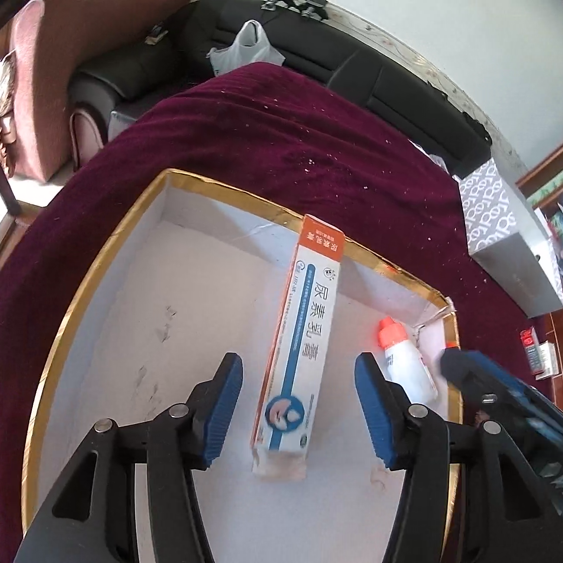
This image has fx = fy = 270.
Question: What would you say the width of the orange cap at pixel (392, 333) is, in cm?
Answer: Somewhere near 2.0 centimetres.

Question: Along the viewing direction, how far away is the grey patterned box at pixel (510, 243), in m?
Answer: It's about 0.285 metres away.

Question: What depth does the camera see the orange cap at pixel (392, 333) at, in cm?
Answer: The orange cap at pixel (392, 333) sits about 18.3 centimetres away.

